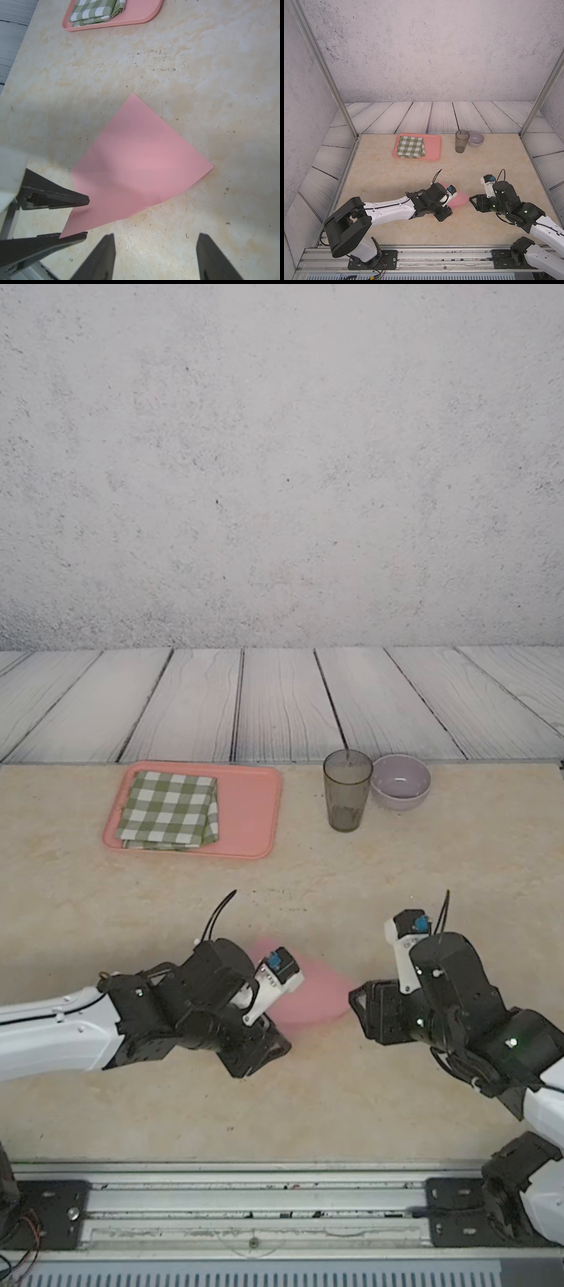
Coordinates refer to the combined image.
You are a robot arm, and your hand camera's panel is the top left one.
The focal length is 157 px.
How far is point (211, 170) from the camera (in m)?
0.202
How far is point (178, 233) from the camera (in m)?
0.202
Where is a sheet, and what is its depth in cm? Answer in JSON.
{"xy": [142, 160], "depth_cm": 24.6}
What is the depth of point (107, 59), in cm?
33.3
